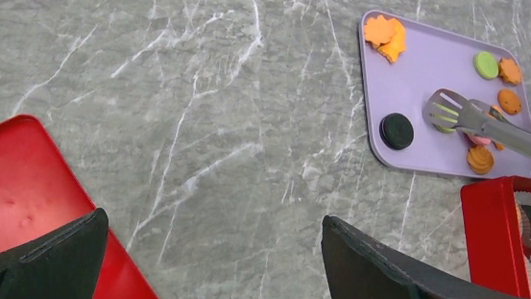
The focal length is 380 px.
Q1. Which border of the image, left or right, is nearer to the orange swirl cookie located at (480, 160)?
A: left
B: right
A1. B

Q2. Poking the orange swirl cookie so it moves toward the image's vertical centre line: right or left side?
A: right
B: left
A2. A

